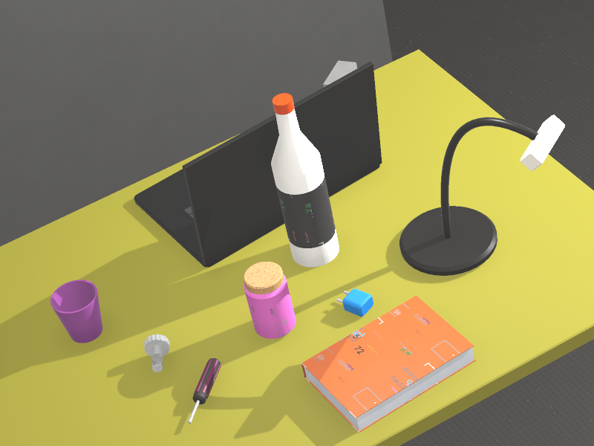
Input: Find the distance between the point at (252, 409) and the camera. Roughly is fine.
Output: 2.3 metres
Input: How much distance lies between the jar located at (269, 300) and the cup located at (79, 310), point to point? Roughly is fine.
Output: 0.3 metres
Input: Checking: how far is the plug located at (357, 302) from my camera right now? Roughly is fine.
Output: 2.3 metres
